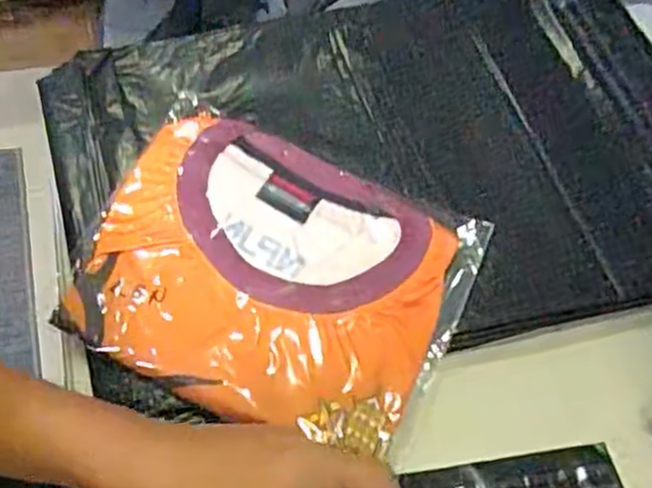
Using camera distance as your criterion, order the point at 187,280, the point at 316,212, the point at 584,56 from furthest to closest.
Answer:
the point at 584,56, the point at 316,212, the point at 187,280

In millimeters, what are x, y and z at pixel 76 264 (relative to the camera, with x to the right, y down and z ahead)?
(-170, 14, 448)

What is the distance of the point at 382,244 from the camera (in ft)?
1.601

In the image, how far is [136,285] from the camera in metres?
0.443

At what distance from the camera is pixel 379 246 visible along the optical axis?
0.486 m

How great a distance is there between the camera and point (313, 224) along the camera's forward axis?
1.600ft

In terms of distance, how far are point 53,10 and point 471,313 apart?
121.8 cm

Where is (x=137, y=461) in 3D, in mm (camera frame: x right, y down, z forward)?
(-94, 107, 333)

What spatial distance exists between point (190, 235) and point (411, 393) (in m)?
0.176

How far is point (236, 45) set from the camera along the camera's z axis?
56.7 cm

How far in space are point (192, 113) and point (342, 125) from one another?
0.119 m

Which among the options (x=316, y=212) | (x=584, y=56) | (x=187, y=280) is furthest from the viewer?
(x=584, y=56)

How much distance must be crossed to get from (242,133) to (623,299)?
29.5 cm

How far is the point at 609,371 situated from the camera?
1.674 ft

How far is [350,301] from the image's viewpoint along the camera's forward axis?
46.2 cm

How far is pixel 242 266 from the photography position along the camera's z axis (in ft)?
1.510

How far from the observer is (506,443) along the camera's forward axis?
0.474 metres

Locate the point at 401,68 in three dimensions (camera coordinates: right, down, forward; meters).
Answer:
(0.058, -0.145, 0.584)

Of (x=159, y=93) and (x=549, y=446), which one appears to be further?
(x=159, y=93)

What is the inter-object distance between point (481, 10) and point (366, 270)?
0.278 m

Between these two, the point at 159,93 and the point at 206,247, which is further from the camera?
the point at 159,93

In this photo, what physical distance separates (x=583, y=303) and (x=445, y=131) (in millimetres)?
158
